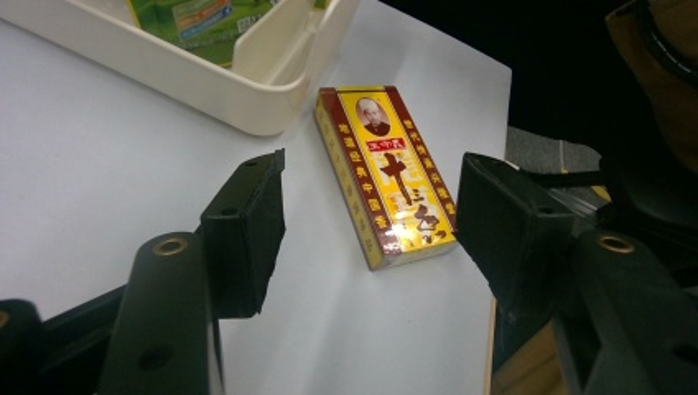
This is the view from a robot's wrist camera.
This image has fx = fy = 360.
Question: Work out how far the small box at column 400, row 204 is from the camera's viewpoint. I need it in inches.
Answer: 8.1

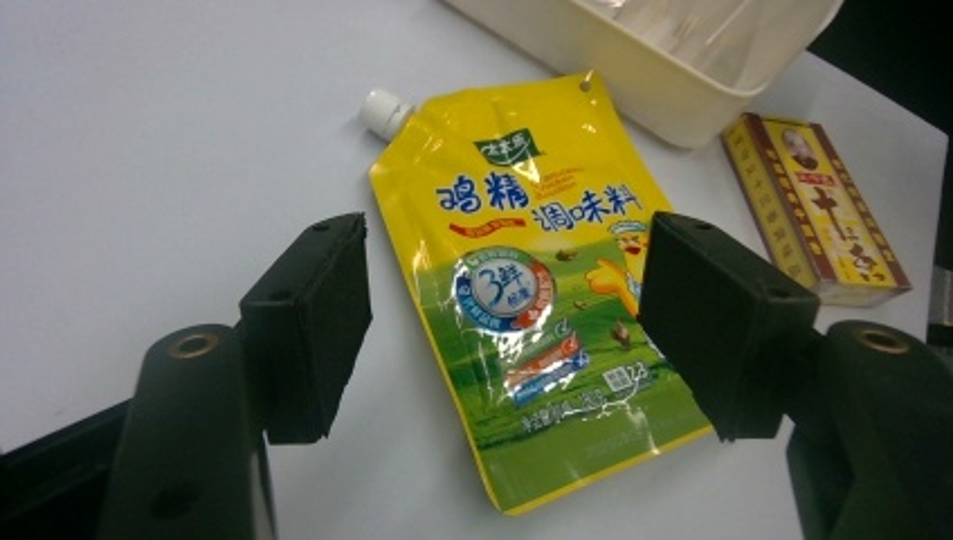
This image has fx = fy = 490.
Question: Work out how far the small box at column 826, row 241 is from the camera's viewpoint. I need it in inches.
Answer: 10.0

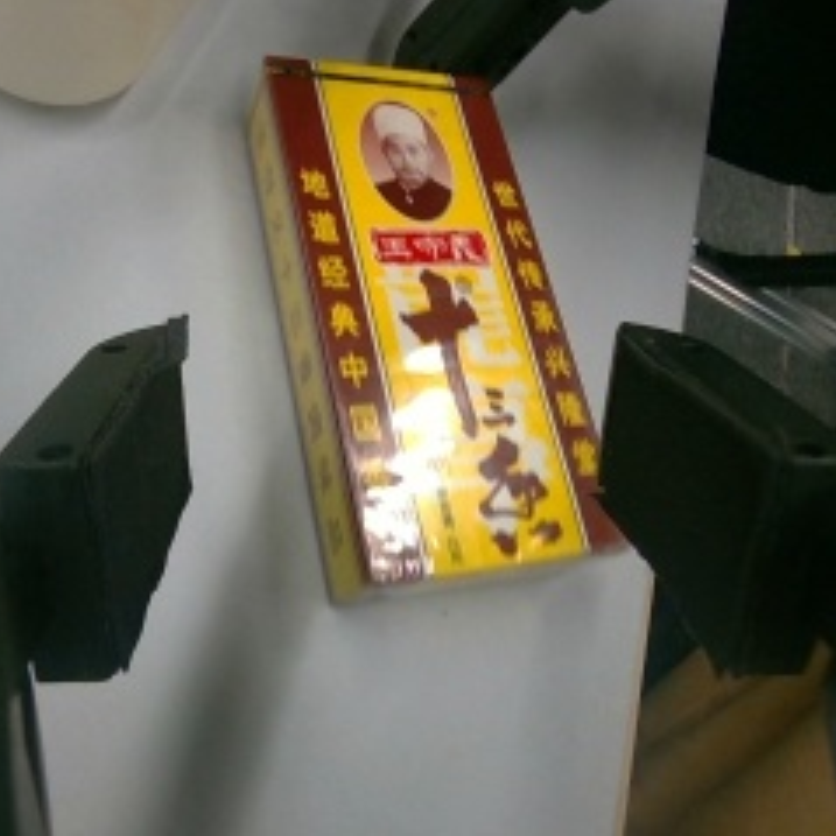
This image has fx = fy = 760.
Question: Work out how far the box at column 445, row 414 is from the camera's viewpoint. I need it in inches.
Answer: 5.9

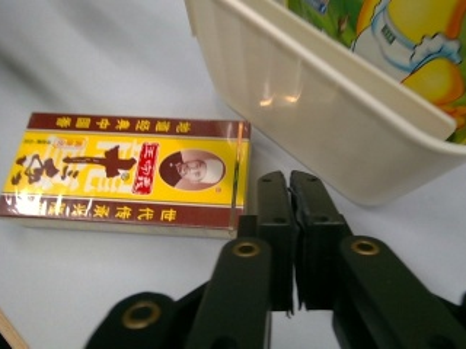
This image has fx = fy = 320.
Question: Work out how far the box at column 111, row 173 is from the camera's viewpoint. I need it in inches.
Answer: 6.3

